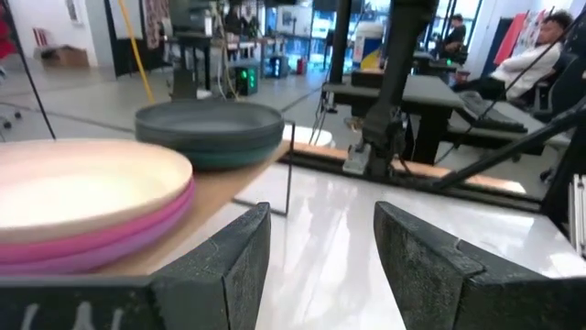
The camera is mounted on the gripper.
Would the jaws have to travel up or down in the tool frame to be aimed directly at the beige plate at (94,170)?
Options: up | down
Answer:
down
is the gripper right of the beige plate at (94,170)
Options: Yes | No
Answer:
Yes
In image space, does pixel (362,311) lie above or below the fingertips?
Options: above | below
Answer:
below
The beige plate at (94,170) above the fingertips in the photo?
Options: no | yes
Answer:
yes
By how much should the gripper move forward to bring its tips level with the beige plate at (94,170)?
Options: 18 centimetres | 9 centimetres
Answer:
18 centimetres
